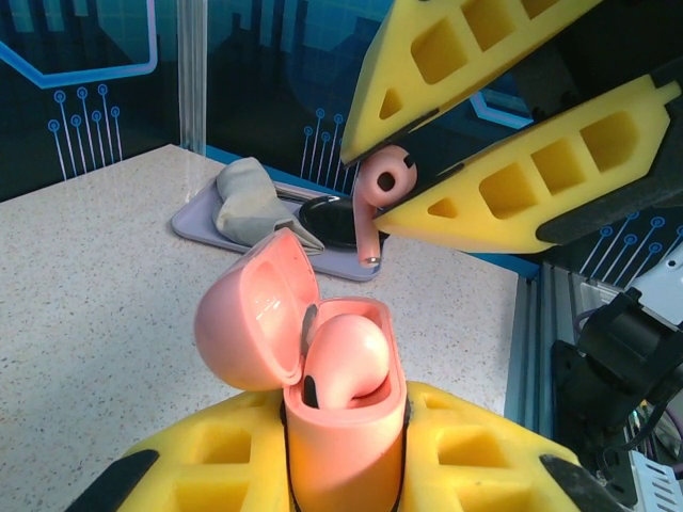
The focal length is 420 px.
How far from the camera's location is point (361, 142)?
0.309 ft

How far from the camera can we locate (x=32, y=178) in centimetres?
60.8

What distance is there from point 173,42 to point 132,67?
103mm

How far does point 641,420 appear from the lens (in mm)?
452

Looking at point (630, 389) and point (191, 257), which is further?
point (191, 257)

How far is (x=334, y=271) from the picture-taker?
571mm

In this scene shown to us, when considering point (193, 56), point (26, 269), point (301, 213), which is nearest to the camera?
point (26, 269)

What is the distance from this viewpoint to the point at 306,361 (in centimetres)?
7.2

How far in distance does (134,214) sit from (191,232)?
9.7 centimetres

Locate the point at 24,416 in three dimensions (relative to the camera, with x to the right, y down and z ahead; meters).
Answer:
(-0.262, 0.133, 0.340)

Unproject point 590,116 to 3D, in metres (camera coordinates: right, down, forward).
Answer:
(0.052, -0.029, 0.086)

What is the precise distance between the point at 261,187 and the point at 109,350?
351mm

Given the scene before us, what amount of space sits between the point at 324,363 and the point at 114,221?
610 mm

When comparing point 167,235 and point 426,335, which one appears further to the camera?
point 167,235

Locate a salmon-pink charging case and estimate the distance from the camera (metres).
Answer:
(344, 427), 0.061 metres

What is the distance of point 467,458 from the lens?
68 millimetres

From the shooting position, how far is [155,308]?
0.465 m

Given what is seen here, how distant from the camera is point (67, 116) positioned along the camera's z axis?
0.625 meters
